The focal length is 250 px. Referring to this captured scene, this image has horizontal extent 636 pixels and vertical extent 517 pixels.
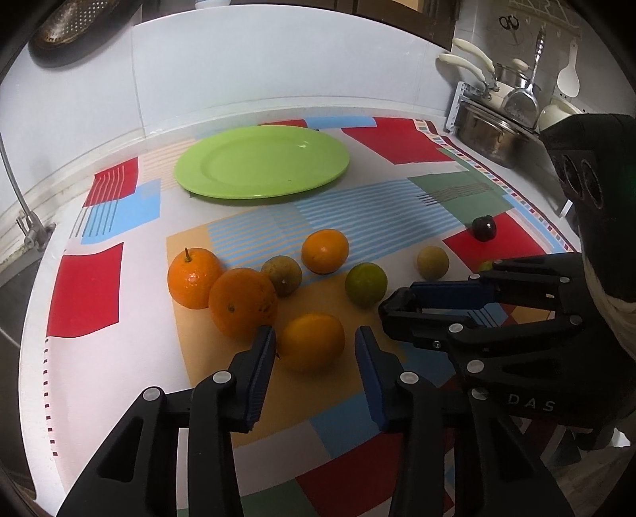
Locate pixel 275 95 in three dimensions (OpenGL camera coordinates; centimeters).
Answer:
(-6.9, 30.2, -34.1)

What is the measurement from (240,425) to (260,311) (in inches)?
2.68

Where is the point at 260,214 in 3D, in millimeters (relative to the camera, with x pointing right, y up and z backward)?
(-51, 52, -221)

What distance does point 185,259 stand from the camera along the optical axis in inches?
5.32

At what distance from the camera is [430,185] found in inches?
11.54

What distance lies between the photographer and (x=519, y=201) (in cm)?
32.5

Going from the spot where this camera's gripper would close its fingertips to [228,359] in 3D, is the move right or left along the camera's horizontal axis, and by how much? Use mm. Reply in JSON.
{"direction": "left", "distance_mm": 51}

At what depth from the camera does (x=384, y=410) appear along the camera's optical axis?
66mm

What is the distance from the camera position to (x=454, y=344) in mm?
89

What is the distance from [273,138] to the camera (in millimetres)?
325

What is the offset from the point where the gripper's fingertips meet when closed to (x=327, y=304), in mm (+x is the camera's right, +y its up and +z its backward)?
(9, 11, -33)

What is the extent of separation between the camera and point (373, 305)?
0.519 ft

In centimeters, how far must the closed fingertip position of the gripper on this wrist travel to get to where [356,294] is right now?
4.0

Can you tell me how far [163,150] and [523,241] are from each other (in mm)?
544

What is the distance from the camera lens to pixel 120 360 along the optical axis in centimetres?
11.8

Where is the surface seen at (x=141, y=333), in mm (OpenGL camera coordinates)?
(-120, -44, -134)

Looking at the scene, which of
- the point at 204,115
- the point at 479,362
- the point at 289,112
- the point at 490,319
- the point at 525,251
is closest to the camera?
the point at 479,362

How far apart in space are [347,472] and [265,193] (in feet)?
0.725

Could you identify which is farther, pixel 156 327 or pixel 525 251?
pixel 525 251

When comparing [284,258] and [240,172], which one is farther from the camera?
[240,172]

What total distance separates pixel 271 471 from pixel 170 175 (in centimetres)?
33.4

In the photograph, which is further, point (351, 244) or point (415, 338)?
point (351, 244)

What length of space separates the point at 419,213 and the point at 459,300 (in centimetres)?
13.9

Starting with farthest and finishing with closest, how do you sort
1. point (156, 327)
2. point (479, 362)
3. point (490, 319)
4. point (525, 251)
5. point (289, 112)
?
point (289, 112) > point (525, 251) > point (490, 319) > point (156, 327) > point (479, 362)

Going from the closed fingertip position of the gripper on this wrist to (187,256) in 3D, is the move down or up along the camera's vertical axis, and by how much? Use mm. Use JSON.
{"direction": "up", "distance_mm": 43}

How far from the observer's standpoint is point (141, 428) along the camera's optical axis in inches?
1.92

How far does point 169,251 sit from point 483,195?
42.1 cm
